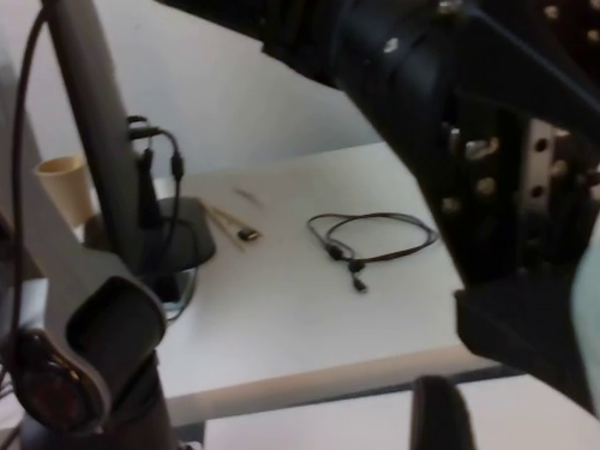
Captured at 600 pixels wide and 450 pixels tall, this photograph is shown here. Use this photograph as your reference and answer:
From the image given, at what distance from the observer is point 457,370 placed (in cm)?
71.1

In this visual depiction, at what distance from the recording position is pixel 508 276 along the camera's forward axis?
226 mm

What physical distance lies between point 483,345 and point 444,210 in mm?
42

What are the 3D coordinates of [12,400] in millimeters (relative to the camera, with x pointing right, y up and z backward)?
(-270, -165, -693)

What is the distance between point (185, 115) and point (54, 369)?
1267 mm

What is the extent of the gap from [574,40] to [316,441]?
46.8 centimetres

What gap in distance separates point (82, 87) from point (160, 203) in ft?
1.437

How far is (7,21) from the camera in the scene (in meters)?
1.600

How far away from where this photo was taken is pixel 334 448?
1.898ft

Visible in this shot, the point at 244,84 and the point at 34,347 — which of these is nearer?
the point at 34,347

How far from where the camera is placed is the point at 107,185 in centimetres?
69.7

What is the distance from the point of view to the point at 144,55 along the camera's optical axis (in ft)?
5.219

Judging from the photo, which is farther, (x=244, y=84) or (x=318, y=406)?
(x=244, y=84)

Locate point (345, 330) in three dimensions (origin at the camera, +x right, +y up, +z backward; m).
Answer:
(0.047, -0.110, -0.755)

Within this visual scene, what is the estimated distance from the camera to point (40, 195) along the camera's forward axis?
45.9cm

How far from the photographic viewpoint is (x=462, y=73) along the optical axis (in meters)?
0.180

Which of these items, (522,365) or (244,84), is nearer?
(522,365)

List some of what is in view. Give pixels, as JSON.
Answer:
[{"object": "black cable", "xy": [369, 244]}]
